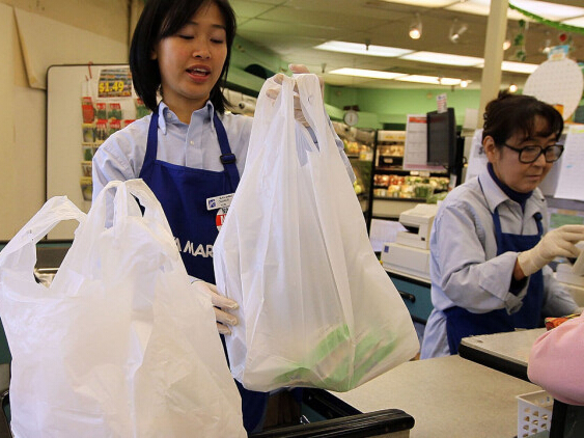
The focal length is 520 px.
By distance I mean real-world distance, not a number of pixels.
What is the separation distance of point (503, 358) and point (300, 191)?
1.81ft

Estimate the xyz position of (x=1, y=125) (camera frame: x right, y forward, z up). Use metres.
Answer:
(-2.21, 3.82, 0.71)

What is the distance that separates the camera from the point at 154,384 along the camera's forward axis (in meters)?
0.54

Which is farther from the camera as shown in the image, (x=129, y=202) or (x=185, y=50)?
(x=185, y=50)

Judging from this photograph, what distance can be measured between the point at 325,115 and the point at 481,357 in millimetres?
607

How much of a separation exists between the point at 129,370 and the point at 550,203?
2.89 metres

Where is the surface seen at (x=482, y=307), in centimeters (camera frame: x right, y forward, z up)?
(61, 171, -28)

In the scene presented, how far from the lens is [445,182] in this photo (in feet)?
31.1

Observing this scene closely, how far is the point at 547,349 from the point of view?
64 centimetres

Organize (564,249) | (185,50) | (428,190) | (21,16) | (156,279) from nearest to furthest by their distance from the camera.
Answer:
(156,279) → (185,50) → (564,249) → (21,16) → (428,190)

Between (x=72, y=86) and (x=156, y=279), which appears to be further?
(x=72, y=86)

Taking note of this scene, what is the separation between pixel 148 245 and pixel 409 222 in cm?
237

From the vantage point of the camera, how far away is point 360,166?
5166 millimetres

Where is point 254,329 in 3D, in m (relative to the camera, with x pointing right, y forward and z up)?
(-0.05, 0.73, -0.16)

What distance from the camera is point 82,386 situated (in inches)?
20.7

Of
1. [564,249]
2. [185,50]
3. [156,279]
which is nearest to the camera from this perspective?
[156,279]

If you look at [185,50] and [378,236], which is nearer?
[185,50]

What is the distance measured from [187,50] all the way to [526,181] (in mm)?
1242

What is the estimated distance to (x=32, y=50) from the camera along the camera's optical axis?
13.3 ft

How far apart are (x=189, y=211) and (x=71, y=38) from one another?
405cm

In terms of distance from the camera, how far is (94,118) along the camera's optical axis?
156 inches

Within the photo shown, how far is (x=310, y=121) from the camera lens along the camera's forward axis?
87 cm

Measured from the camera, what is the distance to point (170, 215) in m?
1.14
